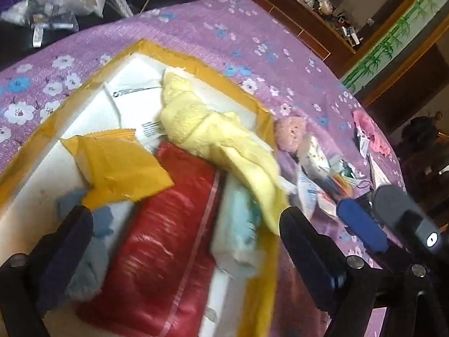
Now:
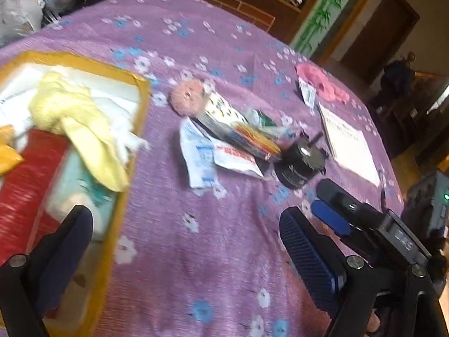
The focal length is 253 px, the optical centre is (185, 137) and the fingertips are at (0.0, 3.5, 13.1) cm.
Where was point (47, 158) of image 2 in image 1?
[195, 186]
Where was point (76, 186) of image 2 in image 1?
[245, 228]
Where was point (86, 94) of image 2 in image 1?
[237, 121]
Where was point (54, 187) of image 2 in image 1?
[214, 225]
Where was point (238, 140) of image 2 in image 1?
[332, 187]
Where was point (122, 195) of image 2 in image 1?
[274, 237]
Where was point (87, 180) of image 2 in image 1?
[253, 222]
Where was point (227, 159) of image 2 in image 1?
[325, 205]
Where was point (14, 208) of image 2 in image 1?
[164, 245]
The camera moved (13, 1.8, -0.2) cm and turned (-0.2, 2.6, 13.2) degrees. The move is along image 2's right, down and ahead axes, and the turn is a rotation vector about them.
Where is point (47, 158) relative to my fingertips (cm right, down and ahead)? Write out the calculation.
Match in image 1: (195, 186)
Lens distortion: too large to triangulate
Depth ≈ 19.7 cm
Right of the camera ≈ -12.1 cm
Down from the camera ≈ 1.9 cm
Offset = (right, down, depth) - fingertips = (-12.1, 1.9, 19.7) - (0.0, 3.5, 13.1) = (-12.1, -1.6, 6.6) cm
If I closed now, would that point be between the fingertips? no
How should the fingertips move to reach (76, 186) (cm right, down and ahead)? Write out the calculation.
Match in image 1: (245, 228)
Lens distortion: too large to triangulate
Depth ≈ 17.3 cm
Right of the camera ≈ -8.1 cm
Down from the camera ≈ 3.6 cm
Offset = (right, down, depth) - fingertips = (-8.1, 3.6, 17.3) - (0.0, 3.5, 13.1) = (-8.1, 0.1, 4.2) cm
If I closed now, would that point be between the fingertips? no
